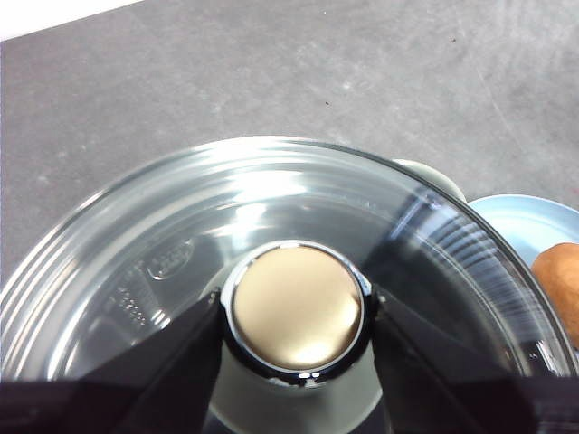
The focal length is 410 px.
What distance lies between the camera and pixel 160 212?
183 millimetres

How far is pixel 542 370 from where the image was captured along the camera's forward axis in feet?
0.516

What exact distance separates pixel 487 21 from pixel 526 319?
0.574 metres

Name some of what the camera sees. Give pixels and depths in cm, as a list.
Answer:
- potato (563, 276): 31.3 cm
- plate (520, 222): 38.9 cm
- lid (163, 226): 18.4 cm
- knob (297, 308): 11.0 cm

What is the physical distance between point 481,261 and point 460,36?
19.83 inches

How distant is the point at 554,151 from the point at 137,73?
47.9 centimetres

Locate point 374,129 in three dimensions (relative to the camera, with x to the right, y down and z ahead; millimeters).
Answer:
(87, -98, 457)

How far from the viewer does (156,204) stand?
0.599ft

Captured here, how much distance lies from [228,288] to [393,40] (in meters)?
0.534

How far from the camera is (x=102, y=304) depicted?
17.5 cm

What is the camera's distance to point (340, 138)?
0.445m

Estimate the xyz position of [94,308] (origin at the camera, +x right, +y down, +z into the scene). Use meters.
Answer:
(-0.085, 0.038, 0.174)

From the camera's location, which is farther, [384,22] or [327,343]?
[384,22]

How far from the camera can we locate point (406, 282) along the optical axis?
0.185 m

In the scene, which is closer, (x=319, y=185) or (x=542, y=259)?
(x=319, y=185)

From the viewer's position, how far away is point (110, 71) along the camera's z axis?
473 millimetres

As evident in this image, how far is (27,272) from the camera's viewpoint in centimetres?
16.2

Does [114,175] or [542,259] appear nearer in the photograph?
[542,259]
